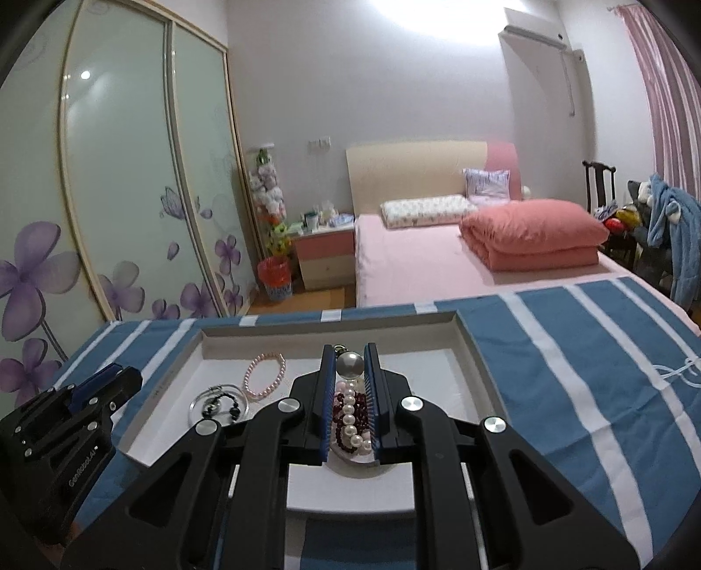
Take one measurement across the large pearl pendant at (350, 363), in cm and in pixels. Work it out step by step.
Physical size ≈ 1.4 cm
Edge pixels: (350, 350), (350, 379)
Size in pixels = 379 − 350 = 29 px
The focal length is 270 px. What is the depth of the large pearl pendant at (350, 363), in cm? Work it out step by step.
Distance from the camera = focal length × physical size / size in pixels = 270 × 1.4 / 29 = 13.0 cm
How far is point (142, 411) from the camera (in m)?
0.189
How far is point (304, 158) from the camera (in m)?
1.983
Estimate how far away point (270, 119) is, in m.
1.838
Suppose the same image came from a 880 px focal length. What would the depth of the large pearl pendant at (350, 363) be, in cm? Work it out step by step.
Distance from the camera = focal length × physical size / size in pixels = 880 × 1.4 / 29 = 42.5 cm
